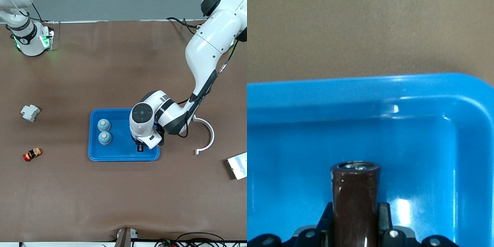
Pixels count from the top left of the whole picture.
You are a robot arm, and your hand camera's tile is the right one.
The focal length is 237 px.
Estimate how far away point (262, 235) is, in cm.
11.4
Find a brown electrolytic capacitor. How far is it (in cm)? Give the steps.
Location: (356, 188)
Opposite edges: (334, 218), (376, 218)
Size in the image = 376 − 334 = 42 px
Real size ≈ 2.4 cm
Distance from the camera = focal length × real size ÷ size in the image = 237 × 2.4 ÷ 42 = 13.5 cm
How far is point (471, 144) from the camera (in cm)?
14.8
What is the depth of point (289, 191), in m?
0.165
